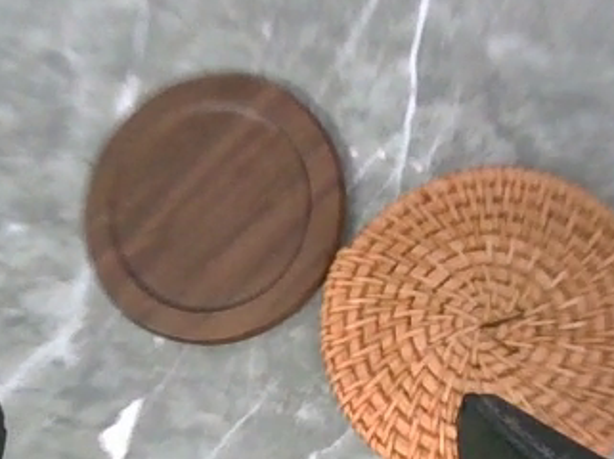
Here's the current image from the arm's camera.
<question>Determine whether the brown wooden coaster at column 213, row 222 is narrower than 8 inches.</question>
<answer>Yes</answer>
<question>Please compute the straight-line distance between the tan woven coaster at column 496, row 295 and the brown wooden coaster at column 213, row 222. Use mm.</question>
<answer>Measured in 3D, the distance from the tan woven coaster at column 496, row 295 to the brown wooden coaster at column 213, row 222 is 93 millimetres.</answer>
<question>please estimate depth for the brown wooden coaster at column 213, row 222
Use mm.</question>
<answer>In camera coordinates, the brown wooden coaster at column 213, row 222 has a depth of 273 millimetres.</answer>
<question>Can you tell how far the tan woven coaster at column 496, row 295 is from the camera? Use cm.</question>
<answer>Measured from the camera, the tan woven coaster at column 496, row 295 is 24.9 centimetres away.</answer>
